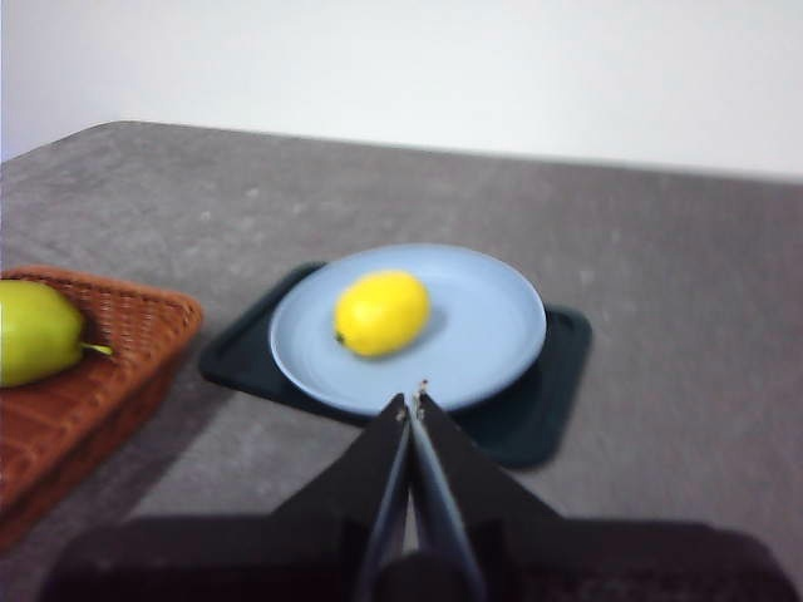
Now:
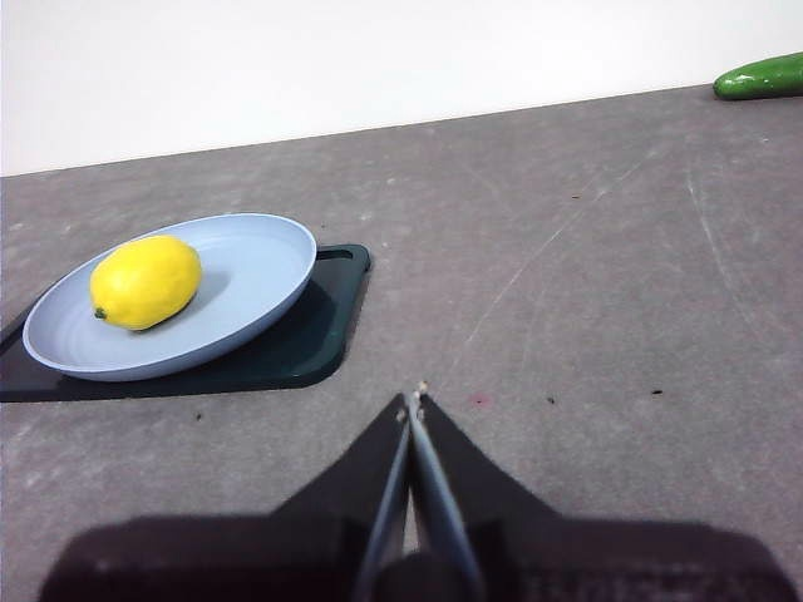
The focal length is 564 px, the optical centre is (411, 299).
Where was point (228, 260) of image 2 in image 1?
[448, 296]
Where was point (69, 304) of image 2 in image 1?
[306, 308]
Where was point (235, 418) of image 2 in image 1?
hidden
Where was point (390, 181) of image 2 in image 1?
[616, 236]
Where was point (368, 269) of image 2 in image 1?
[587, 346]
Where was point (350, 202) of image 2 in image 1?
[570, 252]
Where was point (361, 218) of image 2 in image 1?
[582, 277]
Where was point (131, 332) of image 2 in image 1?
[354, 356]
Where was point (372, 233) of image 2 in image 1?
[592, 300]
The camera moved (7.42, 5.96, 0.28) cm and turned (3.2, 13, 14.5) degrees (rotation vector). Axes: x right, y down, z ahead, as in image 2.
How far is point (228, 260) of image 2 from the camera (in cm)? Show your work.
Match in image 1: (448, 296)
Lens distortion: small
With the camera's turn undone = (448, 296) rotated by (-3.2, -13, -14.5) degrees = (323, 334)
Shift in x = 323 - 228 = 95 px
Pixels from centre = 323 - 411 = -88 px
Depth = (focal length * move right - pixels from centre * move ahead) / shift = (564 * 7.42 - (-88) * 0.28) / 95 = (4184.88 - (-24.64)) / 95 = 4209.52 / 95 = 44.3 cm
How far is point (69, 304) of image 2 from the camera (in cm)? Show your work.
Match in image 1: (306, 308)
Lens distortion: small
With the camera's turn undone = (306, 308) rotated by (-3.2, -13, -14.5) degrees = (176, 386)
Shift in x = 176 - 69 = 107 px
Pixels from centre = 176 - 411 = -235 px
Depth = (focal length * move right - pixels from centre * move ahead) / shift = (564 * 7.42 - (-235) * 0.28) / 107 = (4184.88 - (-65.8)) / 107 = 4250.68 / 107 = 39.7 cm
